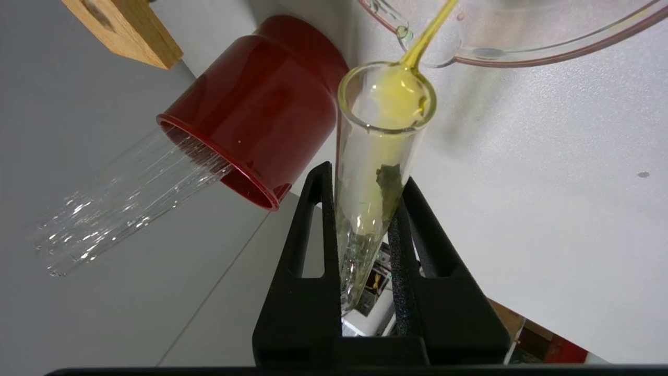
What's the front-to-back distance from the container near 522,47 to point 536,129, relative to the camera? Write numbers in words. twenty-eight millimetres
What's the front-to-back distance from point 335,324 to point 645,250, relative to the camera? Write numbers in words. one hundred seven millimetres
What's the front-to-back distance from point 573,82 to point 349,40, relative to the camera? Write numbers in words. fifty-five millimetres
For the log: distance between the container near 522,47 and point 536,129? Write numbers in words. forty-five millimetres
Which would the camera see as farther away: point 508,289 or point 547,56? point 508,289
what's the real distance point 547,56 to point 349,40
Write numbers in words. ninety-six millimetres
